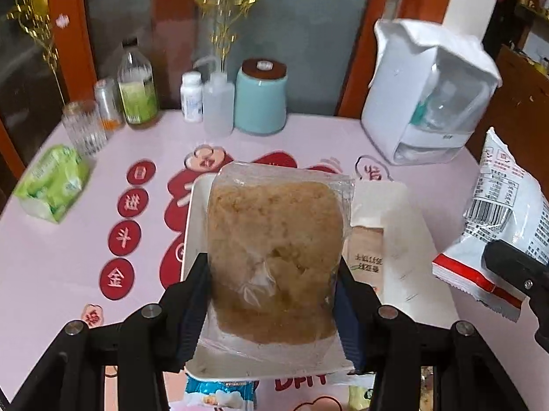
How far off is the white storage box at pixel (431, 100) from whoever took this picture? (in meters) 0.438 m
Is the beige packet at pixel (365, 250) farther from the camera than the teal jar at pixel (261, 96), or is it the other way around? The teal jar
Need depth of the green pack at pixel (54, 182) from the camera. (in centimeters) 35.7 cm
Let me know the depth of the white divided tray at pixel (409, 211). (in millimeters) 359 mm
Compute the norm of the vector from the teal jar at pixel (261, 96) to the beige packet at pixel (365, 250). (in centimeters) 31.7 cm
